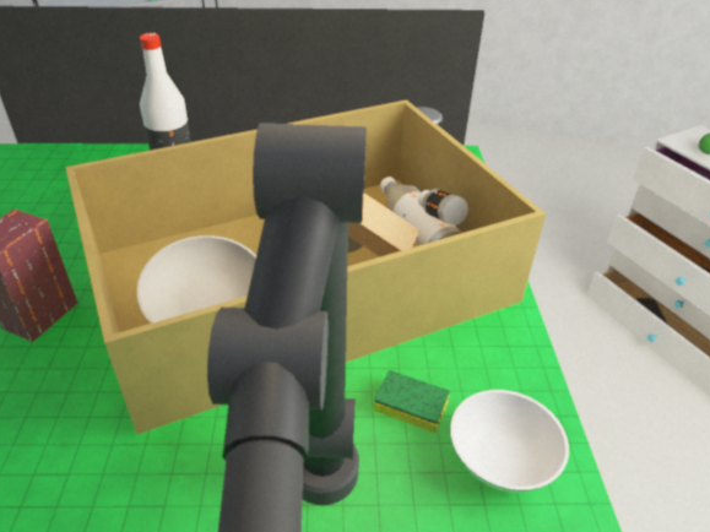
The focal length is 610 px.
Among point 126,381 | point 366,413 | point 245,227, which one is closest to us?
point 126,381

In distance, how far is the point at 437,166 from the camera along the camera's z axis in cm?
108.2

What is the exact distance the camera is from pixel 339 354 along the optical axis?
21.31 inches

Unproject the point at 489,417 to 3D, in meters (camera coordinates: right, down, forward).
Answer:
(0.172, 0.193, 0.782)

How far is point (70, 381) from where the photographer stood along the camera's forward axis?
2.713ft

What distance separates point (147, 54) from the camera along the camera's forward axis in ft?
3.29

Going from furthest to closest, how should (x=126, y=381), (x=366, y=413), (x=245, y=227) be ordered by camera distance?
(x=245, y=227) → (x=366, y=413) → (x=126, y=381)

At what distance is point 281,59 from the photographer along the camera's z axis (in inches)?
54.99

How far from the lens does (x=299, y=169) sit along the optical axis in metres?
0.38

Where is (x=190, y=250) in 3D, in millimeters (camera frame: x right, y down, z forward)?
(-231, -22, 853)

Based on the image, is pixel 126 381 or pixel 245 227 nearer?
pixel 126 381

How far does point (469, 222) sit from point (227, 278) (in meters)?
0.42

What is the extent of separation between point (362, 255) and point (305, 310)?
0.66m

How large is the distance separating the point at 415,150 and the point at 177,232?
0.46 metres

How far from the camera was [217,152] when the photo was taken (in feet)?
3.34

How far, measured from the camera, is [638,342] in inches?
83.92

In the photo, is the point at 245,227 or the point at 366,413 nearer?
the point at 366,413

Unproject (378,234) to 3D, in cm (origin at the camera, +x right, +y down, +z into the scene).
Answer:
(3.6, -4.8, 93.9)

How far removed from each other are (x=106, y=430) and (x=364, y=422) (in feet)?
1.08

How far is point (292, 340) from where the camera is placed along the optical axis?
1.235 ft

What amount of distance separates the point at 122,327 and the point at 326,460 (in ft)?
1.35

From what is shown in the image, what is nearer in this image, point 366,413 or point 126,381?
point 126,381

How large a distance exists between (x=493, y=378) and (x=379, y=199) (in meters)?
0.46
